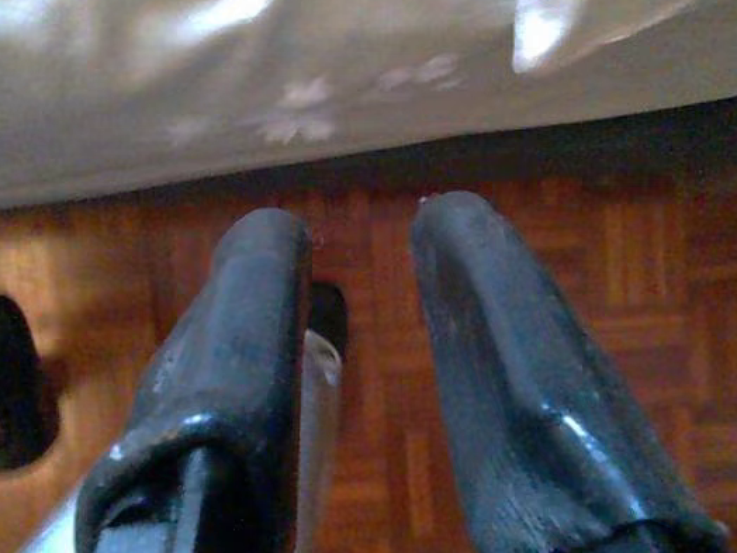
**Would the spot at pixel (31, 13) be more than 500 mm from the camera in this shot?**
no

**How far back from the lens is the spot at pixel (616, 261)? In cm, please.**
approximately 69.3 cm

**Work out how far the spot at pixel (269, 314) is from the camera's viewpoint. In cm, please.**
approximately 6.6 cm

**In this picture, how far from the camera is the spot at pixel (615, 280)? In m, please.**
approximately 0.696 m

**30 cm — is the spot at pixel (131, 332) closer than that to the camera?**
no

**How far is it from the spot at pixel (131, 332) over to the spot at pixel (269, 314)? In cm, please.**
approximately 64.9 cm

